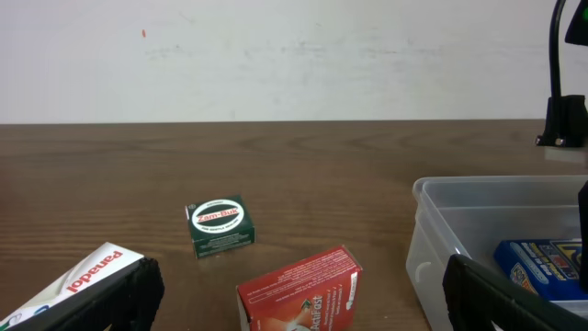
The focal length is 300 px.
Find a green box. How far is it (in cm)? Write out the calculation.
Pixel: (221, 226)
Edges: (190, 232), (250, 217)
Size in the image = √((250 - 190)² + (232 - 217)²) = 62 px
Real size ≈ 6.3 cm
Depth = focal length · real size / size in the image = 300 · 6.3 / 62 = 30.5 cm
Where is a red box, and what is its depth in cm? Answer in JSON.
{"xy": [299, 299], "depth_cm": 19.5}
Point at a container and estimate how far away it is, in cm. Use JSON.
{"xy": [479, 211], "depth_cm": 29.1}
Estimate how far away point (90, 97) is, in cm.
56.4
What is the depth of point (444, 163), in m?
0.49
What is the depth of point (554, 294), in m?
0.24
